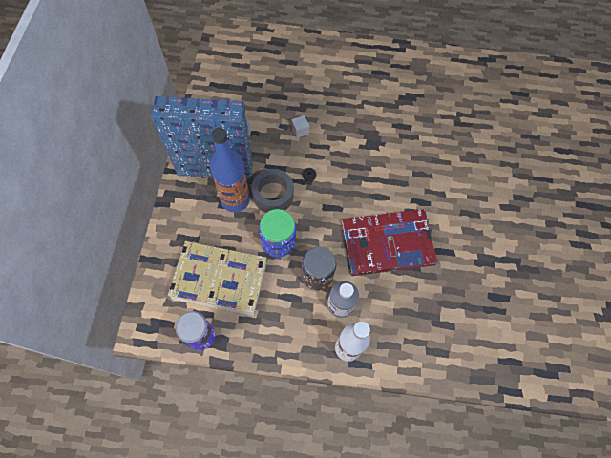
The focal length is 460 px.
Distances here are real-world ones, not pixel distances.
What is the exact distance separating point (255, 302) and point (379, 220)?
14.81 inches

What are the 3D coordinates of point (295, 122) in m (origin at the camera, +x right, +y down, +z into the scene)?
(-0.028, -0.294, 1.274)

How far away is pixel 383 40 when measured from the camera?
1451 millimetres

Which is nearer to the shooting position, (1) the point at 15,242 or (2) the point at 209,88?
(1) the point at 15,242

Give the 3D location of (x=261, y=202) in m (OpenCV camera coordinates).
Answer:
(-0.112, -0.066, 1.165)

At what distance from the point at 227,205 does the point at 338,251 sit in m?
0.304

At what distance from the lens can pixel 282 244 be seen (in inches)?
42.45

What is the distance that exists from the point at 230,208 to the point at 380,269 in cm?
40.9

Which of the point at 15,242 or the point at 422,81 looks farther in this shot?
the point at 422,81

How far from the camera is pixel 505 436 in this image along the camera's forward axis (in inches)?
72.36

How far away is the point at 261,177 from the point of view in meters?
1.192

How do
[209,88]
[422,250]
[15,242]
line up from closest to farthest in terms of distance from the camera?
[15,242] → [422,250] → [209,88]

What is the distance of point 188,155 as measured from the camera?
1.141 m

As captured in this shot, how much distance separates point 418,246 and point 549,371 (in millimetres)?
411

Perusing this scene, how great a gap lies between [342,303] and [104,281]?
0.818m

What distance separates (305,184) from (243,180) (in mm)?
206

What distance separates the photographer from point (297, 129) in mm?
1266

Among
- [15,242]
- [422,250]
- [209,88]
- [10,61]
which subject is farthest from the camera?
[209,88]

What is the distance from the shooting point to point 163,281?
1128 mm

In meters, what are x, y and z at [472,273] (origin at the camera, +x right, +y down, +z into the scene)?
(0.418, 0.111, 1.158)

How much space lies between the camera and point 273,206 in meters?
1.165

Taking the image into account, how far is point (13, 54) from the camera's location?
35.62 inches

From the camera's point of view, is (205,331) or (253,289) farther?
(253,289)
